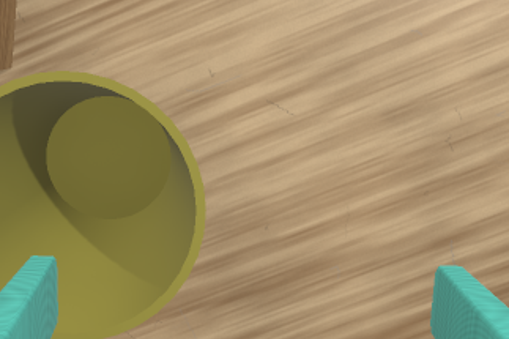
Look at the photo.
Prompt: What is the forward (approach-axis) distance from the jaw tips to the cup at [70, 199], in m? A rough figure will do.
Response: 0.13 metres

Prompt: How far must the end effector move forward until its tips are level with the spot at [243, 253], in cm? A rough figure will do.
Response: 13 centimetres

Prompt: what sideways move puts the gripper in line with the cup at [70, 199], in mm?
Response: 69 millimetres to the left

